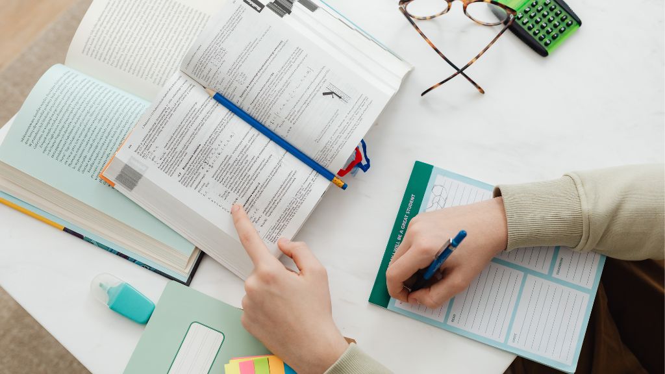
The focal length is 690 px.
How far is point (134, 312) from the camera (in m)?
0.717
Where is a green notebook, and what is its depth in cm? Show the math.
Location: (191, 336)
Edges: (136, 345), (244, 329)
Apparent span = √((244 - 136)² + (345 - 329)²) = 109 px
Physical span ≈ 11.2 cm
Distance = focal length · physical span / apparent span = 690 · 11.2 / 109 = 70.9 cm
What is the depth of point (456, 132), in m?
0.746
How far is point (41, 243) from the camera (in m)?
0.739
